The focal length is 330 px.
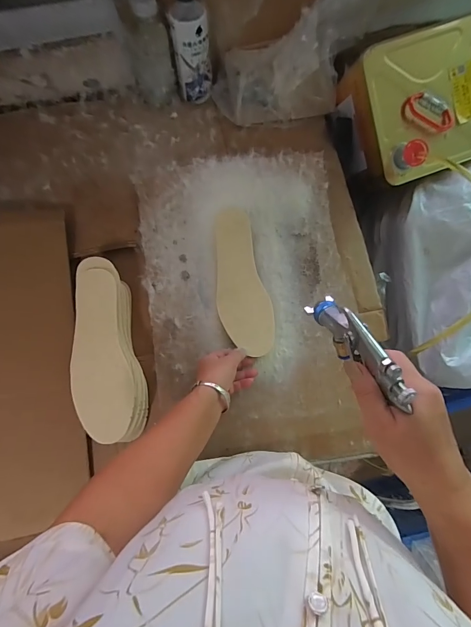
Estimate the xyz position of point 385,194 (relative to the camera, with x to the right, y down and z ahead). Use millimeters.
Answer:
(342, -272, 745)

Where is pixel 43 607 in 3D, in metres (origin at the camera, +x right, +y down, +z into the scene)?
(-0.126, 0.192, 0.214)

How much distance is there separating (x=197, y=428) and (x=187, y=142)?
0.547m

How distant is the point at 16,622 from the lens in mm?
202

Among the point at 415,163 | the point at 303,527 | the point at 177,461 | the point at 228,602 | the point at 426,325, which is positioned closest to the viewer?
the point at 228,602

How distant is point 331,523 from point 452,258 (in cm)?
56.4

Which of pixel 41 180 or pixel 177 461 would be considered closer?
pixel 177 461

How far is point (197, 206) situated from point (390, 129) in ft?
1.272

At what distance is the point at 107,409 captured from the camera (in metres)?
0.498

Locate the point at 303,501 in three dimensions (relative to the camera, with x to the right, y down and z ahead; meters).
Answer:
(0.057, 0.157, 0.272)

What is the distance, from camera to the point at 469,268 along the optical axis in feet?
1.969

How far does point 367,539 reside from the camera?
250 millimetres

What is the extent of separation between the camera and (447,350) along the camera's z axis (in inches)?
23.58

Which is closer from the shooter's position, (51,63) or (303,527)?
(303,527)

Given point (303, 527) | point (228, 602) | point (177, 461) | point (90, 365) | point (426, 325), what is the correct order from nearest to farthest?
point (228, 602), point (303, 527), point (177, 461), point (90, 365), point (426, 325)

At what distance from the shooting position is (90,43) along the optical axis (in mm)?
534

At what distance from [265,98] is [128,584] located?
76.1 centimetres

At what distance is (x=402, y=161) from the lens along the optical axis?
1.936 ft

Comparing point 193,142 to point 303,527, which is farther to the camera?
point 193,142

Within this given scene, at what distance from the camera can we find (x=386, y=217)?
723mm

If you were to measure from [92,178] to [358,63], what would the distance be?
1.739ft

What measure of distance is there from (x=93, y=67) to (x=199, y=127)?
208mm

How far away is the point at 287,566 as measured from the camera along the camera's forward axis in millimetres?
226
